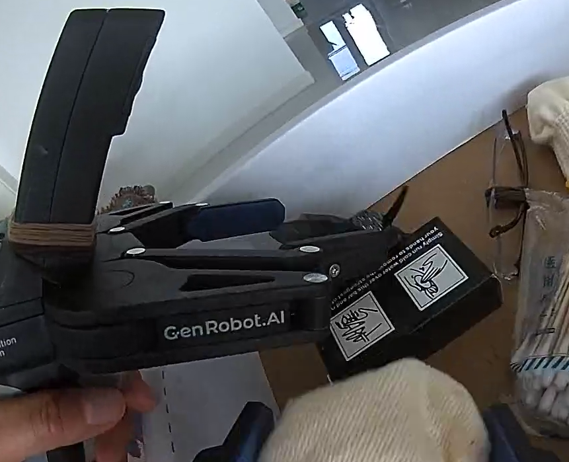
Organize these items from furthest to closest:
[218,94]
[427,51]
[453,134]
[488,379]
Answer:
[218,94] → [453,134] → [427,51] → [488,379]

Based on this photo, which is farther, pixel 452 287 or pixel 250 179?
pixel 250 179

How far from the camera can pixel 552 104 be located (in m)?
0.223

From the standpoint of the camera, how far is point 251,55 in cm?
178.5

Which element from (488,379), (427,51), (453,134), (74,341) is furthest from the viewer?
(453,134)

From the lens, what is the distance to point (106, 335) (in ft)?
0.285

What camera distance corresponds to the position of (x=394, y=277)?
202mm

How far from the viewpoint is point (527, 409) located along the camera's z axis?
14.8 centimetres

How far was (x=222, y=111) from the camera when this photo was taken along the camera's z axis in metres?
1.885

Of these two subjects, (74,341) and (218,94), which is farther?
(218,94)

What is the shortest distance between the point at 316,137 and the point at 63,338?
20.4cm

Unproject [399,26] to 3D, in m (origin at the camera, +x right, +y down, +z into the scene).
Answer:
(0.577, -1.192, 2.057)

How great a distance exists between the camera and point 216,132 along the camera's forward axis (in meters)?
1.932

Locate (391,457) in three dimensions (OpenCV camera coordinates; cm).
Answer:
(2.5, 5.5, 8.5)

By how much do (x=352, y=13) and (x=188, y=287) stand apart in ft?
10.155

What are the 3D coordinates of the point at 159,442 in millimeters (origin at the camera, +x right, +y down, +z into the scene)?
(-52, 78, 138)

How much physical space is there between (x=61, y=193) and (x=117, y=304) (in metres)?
0.031

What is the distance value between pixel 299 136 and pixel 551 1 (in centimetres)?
22.4

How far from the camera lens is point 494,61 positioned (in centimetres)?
25.3

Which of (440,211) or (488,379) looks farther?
(440,211)

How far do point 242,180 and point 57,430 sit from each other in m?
0.191

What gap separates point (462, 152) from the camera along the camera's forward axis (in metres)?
0.279

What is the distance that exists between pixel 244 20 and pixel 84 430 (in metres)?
1.896
